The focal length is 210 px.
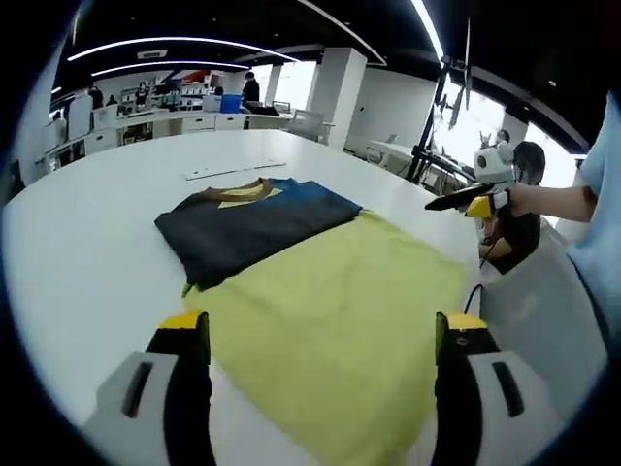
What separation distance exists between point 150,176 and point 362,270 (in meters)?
0.49

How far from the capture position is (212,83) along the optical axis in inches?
135.09

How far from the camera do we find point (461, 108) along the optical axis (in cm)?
110.5

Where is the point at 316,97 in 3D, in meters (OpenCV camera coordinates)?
(-0.078, -2.871, 3.863)

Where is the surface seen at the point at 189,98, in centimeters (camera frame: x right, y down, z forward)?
(-378.1, -373.5, 411.7)

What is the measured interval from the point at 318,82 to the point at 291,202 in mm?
4617

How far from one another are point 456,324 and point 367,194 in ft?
1.45

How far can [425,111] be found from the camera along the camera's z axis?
12.201ft

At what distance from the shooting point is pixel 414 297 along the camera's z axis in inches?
9.04

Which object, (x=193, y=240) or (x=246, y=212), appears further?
(x=246, y=212)

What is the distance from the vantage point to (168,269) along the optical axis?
176 mm

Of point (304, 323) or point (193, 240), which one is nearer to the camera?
point (304, 323)

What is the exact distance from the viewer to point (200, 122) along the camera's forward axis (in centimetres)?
171.3

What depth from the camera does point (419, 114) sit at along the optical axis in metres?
3.82

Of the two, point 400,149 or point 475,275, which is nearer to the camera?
point 475,275

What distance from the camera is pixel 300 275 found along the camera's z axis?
0.731 feet

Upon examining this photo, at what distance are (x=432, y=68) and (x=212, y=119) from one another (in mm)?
4480

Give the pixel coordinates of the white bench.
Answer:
(87, 263)
